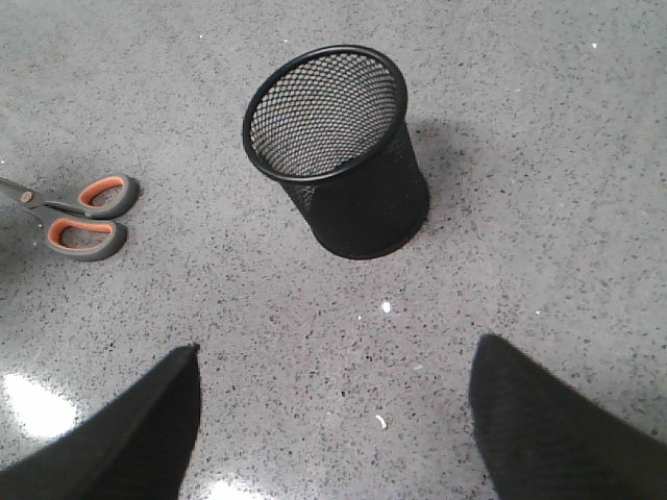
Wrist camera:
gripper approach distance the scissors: 0.31 meters
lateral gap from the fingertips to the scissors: Left by 0.23 meters
